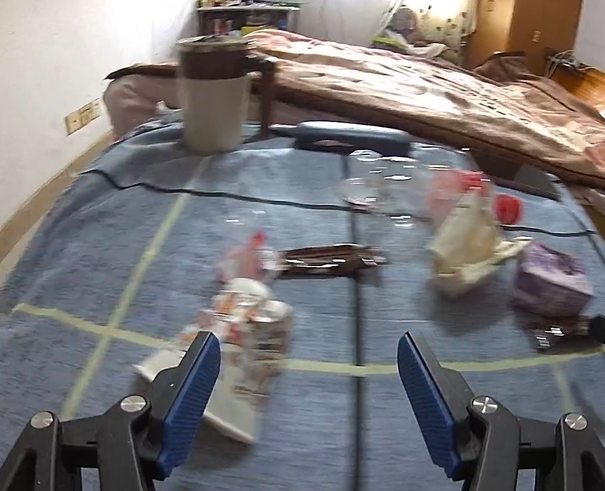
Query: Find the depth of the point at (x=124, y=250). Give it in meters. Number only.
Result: 0.236
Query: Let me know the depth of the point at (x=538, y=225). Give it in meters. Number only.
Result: 0.321
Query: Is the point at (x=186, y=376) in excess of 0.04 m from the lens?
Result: yes
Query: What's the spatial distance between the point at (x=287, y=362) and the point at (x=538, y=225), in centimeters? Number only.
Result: 32.5
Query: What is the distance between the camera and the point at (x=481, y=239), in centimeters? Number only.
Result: 23.3
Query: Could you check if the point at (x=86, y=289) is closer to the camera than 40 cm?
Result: yes
